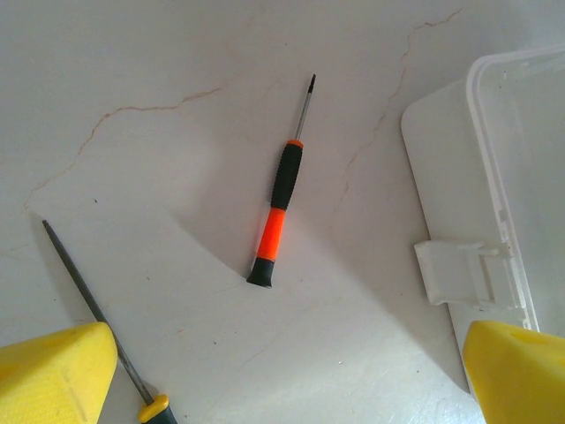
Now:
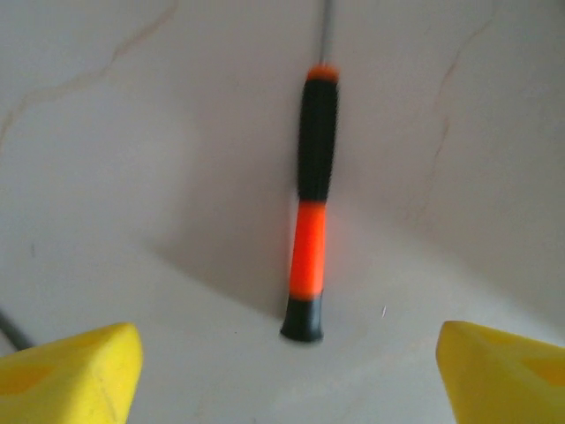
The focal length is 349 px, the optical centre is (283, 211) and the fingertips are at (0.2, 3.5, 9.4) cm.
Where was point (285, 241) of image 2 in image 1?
[257, 229]
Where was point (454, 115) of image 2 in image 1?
[351, 182]
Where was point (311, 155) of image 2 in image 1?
[283, 183]
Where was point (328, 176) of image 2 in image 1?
[289, 197]
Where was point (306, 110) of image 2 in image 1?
[284, 160]
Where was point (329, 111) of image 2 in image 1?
[296, 164]
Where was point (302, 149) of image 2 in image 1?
[277, 180]
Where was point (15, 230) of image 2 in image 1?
[88, 185]
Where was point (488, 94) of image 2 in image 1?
[367, 176]
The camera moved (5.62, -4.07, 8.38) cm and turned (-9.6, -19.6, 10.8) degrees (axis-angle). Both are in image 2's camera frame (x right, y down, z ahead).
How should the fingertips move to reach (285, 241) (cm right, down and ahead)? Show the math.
Same point in image 1: (257, 229)
Lens distortion: small
Without the rotation = (257, 229) rotated by (9.6, 19.6, -10.8) degrees = (377, 163)
Shift in x = 377 − 285 = 92 px
Pixels from centre = 377 − 283 = 94 px
Depth = (focal length × move right − pixels from centre × move ahead) ÷ shift = (349 × 5.62 − 94 × 8.38) ÷ 92 = (1961.38 − 787.72) ÷ 92 = 1173.66 ÷ 92 = 12.8 cm
Right of the camera = (x − centre x) × depth ÷ focal length = (285 − 283) × 12.8 ÷ 349 = 0.1 cm
Down from the camera = (y − centre y) × depth ÷ focal length = (241 − 211) × 12.8 ÷ 349 = 1.1 cm
Offset = (right, down, depth) − fingertips = (0.1, 1.1, 12.8) − (0.2, 3.5, 9.4) = (-0.1, -2.4, 3.4) cm
Between the fingers? no
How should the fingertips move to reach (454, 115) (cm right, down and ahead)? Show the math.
Same point in image 1: (351, 182)
Lens distortion: small
Without the rotation = (351, 182) rotated by (9.6, 19.6, -10.8) degrees = (480, 86)
Shift in y = 86 − 115 = -29 px
Pixels from centre = 86 − 211 = -125 px
Depth = (focal length × move down − pixels from centre × move ahead) ÷ shift = (349 × (-4.07) − (-125) × 8.38) ÷ (-29) = (-1420.43 − (-1047.5)) ÷ (-29) = -372.93 ÷ (-29) = 12.9 cm
Right of the camera ≈ 6.5 cm
Down from the camera ≈ -3.6 cm
Offset = (right, down, depth) − fingertips = (6.5, -3.6, 12.9) − (0.2, 3.5, 9.4) = (6.3, -7.1, 3.5) cm
Between the fingers? no
